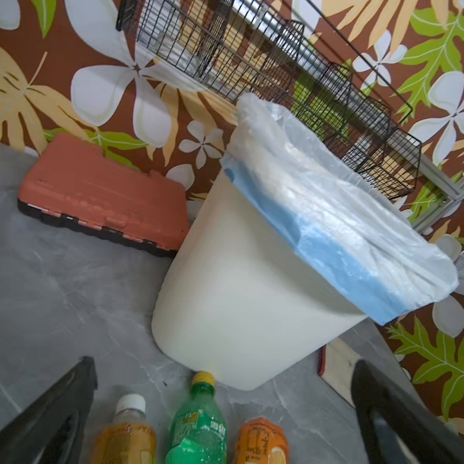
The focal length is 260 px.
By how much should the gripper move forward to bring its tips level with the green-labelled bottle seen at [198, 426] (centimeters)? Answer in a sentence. For the fingertips to be even with the green-labelled bottle seen at [198, 426], the arm must advance 9.4 centimeters.
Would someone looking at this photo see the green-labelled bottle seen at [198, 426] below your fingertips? Yes.
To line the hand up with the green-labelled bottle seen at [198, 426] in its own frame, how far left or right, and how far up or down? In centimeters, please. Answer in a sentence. In the gripper frame, pointing the fingers straight at the green-labelled bottle seen at [198, 426] calls for a shift of 2.2 centimeters left and 20.1 centimeters down.
